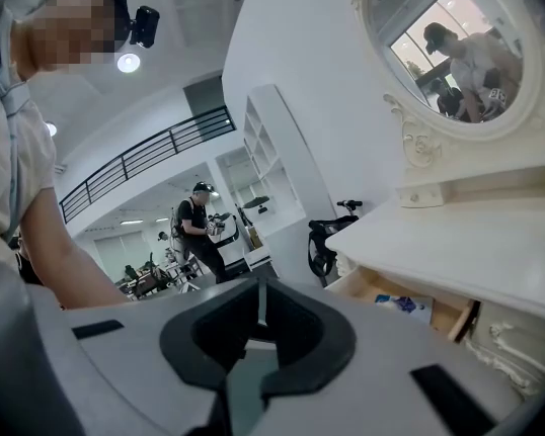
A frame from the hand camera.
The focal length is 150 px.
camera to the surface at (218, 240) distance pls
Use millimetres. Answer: That's 2600 mm.
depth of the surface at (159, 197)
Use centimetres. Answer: 362.5 cm.
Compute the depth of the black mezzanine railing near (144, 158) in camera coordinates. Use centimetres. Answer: 300.6 cm from the camera.
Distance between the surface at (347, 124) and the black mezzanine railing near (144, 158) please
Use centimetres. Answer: Just about 447.2 cm.
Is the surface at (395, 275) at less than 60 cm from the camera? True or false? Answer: true
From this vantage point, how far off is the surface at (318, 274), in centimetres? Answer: 84.4 cm or so.
